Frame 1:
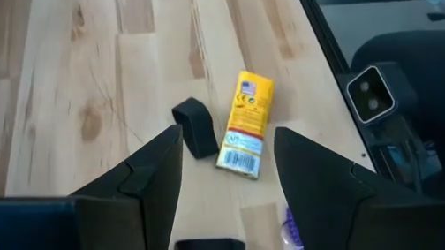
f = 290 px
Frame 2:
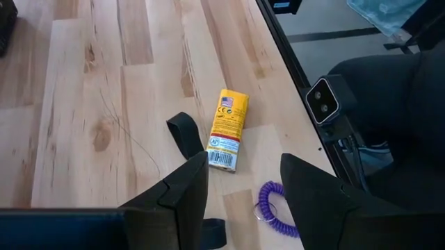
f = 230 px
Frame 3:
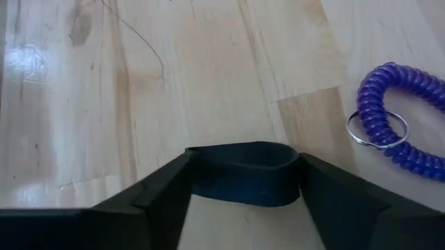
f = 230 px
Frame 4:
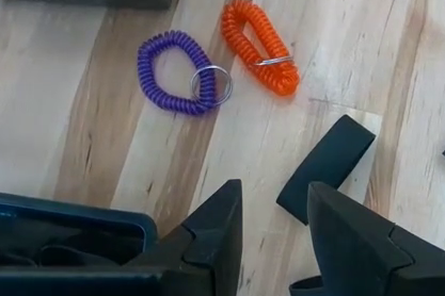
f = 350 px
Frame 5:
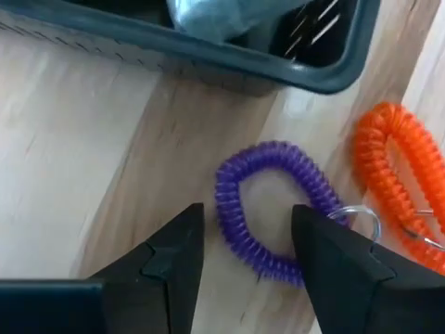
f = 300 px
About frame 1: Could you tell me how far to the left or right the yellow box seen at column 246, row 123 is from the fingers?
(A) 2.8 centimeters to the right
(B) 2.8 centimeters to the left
(A)
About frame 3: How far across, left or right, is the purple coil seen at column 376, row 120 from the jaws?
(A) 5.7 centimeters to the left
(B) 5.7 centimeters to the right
(B)
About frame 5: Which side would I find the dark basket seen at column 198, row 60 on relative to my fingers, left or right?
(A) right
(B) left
(B)
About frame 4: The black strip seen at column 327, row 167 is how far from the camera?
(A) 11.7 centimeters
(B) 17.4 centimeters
(B)
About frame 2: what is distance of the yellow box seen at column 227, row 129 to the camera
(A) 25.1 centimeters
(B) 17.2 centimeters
(A)
